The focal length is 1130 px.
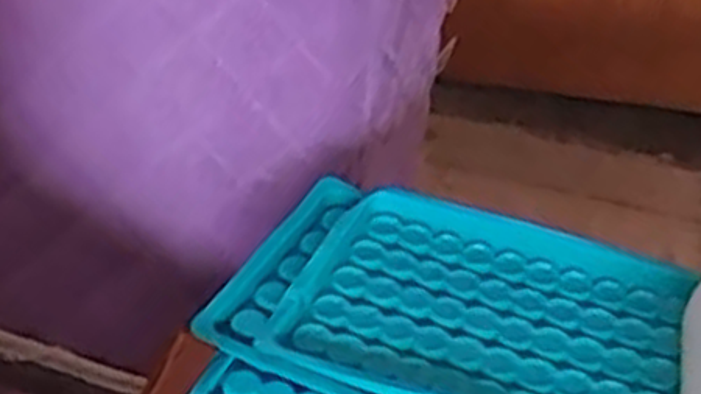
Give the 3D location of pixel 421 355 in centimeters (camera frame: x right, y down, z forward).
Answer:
(2.3, 5.1, 35.9)

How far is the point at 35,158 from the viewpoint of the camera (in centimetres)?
50.4

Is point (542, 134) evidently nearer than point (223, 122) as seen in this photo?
No

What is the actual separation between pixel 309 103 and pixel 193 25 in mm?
56

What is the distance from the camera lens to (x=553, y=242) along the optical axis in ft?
1.306

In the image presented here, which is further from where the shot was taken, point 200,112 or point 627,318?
point 200,112

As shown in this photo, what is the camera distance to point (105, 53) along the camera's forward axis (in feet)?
1.553

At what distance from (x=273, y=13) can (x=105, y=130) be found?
0.318ft

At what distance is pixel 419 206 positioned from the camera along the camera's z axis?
0.414 metres

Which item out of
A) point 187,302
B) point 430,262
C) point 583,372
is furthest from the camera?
point 187,302

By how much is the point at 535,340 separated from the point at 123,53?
0.215 m

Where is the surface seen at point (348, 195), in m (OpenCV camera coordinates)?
(-0.001, -0.001, 0.424)

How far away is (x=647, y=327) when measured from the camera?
0.375 metres

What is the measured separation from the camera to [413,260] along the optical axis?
394mm

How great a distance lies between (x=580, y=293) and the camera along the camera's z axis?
0.384m

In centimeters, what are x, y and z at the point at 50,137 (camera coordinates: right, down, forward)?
(-13.2, -2.6, 49.7)

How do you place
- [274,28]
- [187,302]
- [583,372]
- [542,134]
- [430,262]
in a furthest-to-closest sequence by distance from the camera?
1. [542,134]
2. [187,302]
3. [274,28]
4. [430,262]
5. [583,372]

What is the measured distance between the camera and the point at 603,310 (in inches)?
14.92

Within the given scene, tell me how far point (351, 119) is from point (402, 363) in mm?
148

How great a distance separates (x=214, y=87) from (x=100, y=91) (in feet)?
0.169

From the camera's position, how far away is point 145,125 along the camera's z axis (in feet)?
1.593

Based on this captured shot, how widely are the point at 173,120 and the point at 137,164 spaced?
0.028m

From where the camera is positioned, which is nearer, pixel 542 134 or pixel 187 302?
pixel 187 302
